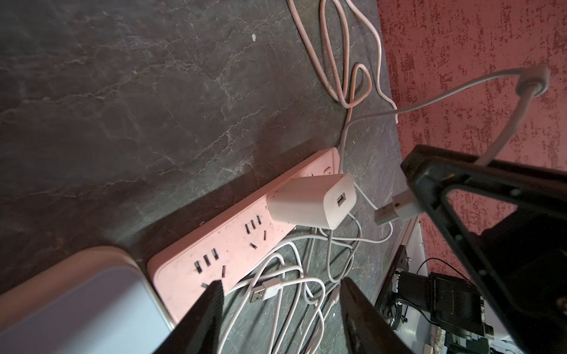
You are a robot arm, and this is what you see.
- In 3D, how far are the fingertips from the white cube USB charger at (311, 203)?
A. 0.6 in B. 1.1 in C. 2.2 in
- C. 2.2 in
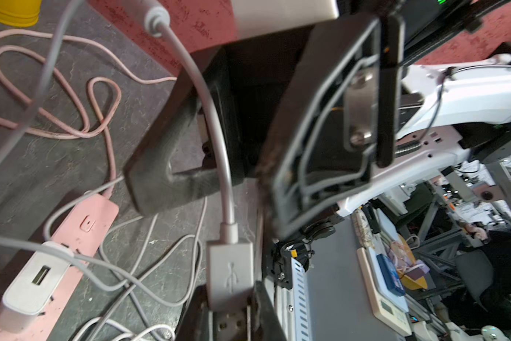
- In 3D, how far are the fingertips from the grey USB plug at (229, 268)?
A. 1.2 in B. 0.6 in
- B. 0.6 in
